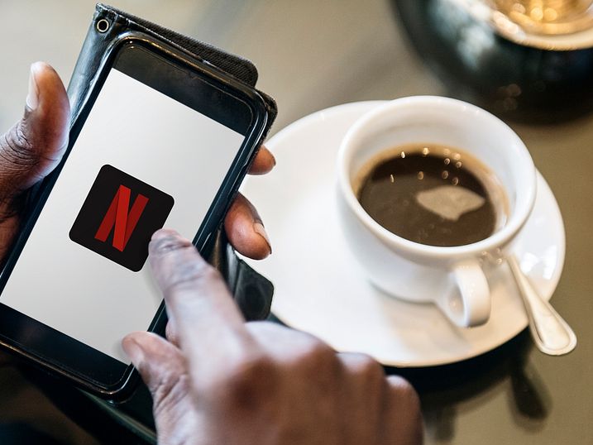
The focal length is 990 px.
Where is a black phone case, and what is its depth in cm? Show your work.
Location: (223, 60)
Opposite edges: (102, 3), (268, 313)
Apparent span = sqrt((268 - 102)^2 + (313 - 3)^2) = 352 px
Physical span ≈ 16.0 cm
Depth = focal length * physical span / apparent span = 990 * 16.0 / 352 = 45.0 cm
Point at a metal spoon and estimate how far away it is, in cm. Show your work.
Location: (542, 316)
Opposite edges: (506, 255), (565, 354)
Apparent span = sqrt((565 - 506)^2 + (354 - 255)^2) = 115 px
Physical span ≈ 5.1 cm
Depth = focal length * physical span / apparent span = 990 * 5.1 / 115 = 43.9 cm
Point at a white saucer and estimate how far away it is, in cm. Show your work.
Location: (341, 278)
Opposite edges: (241, 189), (519, 330)
Apparent span = sqrt((519 - 241)^2 + (330 - 189)^2) = 312 px
Physical span ≈ 14.5 cm
Depth = focal length * physical span / apparent span = 990 * 14.5 / 312 = 46.0 cm
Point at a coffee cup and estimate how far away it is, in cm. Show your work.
Location: (421, 255)
Opposite edges: (423, 96), (449, 319)
Apparent span = sqrt((449 - 423)^2 + (319 - 96)^2) = 225 px
Physical span ≈ 10.2 cm
Depth = focal length * physical span / apparent span = 990 * 10.2 / 225 = 44.9 cm
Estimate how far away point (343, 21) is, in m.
0.529
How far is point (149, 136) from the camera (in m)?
0.422
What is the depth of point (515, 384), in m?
0.463
